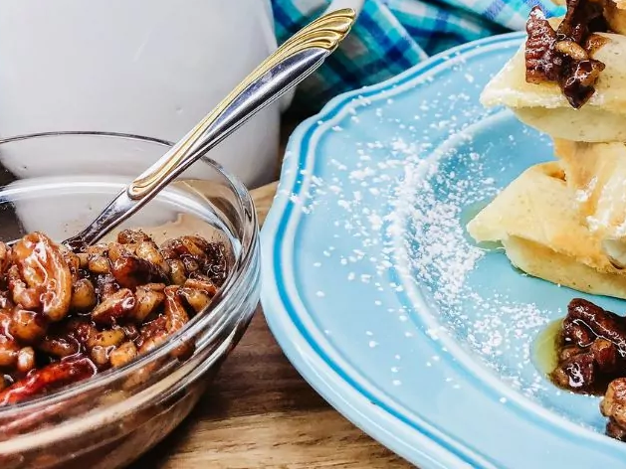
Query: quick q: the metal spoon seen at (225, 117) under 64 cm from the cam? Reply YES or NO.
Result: YES.
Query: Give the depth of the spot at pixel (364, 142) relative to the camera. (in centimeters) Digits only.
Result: 41.3
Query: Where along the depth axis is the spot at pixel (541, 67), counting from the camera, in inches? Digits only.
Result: 14.1
